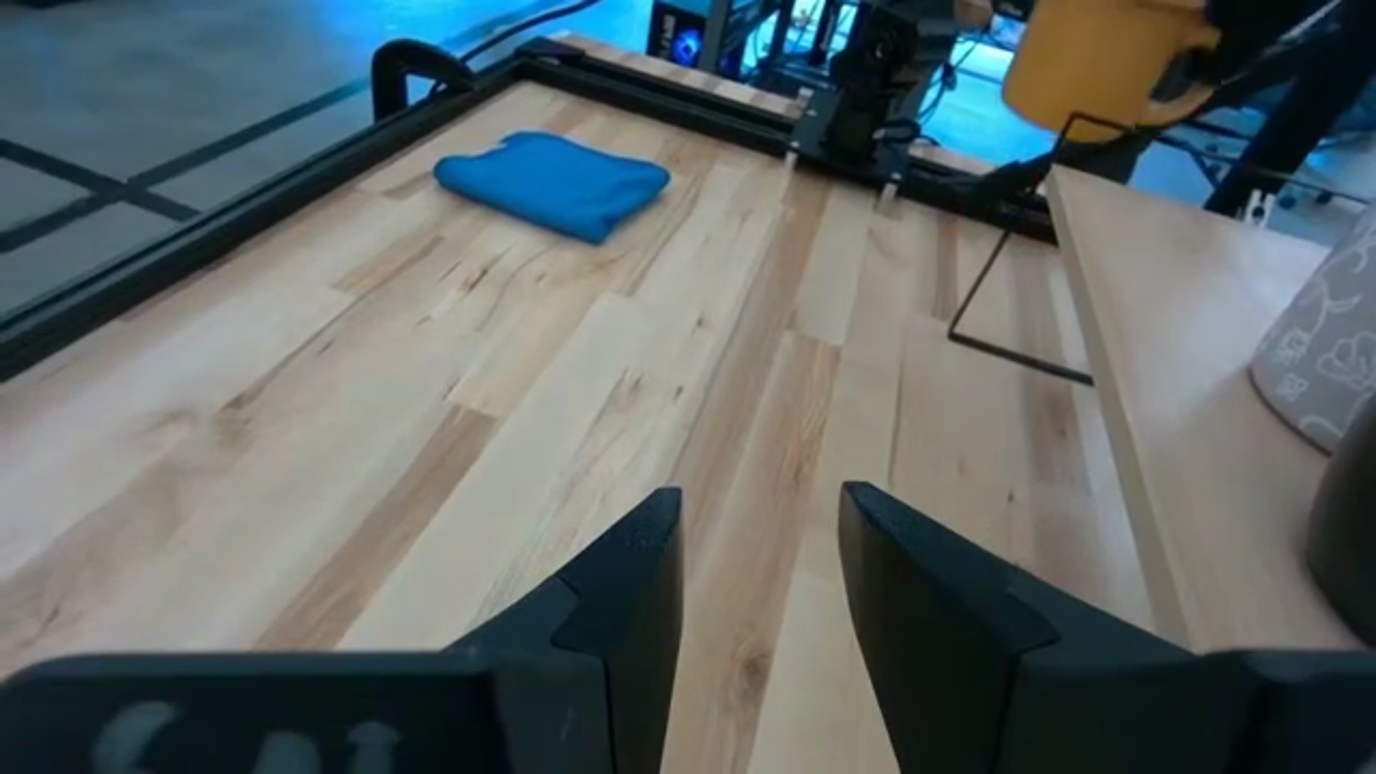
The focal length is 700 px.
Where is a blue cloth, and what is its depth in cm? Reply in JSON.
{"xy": [551, 181], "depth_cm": 57.6}
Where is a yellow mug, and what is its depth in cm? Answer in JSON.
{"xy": [1101, 46], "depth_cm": 48.3}
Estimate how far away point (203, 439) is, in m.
0.343
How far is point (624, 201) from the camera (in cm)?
57.7
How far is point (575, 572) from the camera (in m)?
0.075
